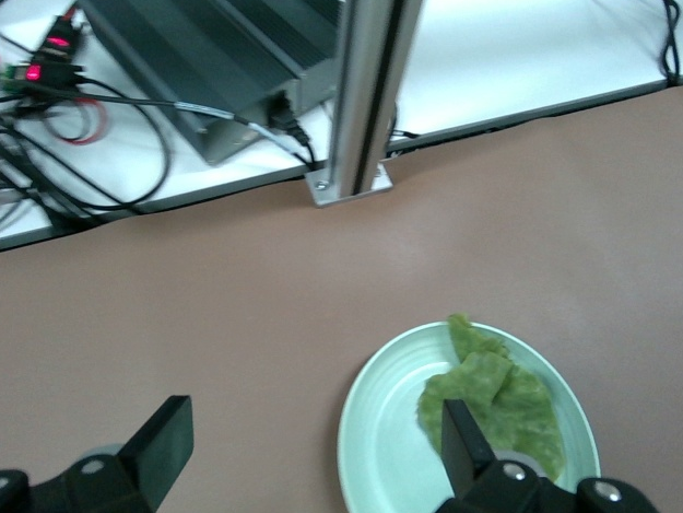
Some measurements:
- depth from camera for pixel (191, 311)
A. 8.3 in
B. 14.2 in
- B
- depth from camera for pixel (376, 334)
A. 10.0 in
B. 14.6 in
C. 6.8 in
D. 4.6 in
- B
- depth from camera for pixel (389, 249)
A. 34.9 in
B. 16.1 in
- B
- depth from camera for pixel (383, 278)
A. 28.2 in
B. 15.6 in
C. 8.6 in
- B
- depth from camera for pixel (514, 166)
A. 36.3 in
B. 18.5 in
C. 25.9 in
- B
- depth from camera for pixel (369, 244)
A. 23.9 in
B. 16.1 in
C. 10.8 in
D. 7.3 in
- B
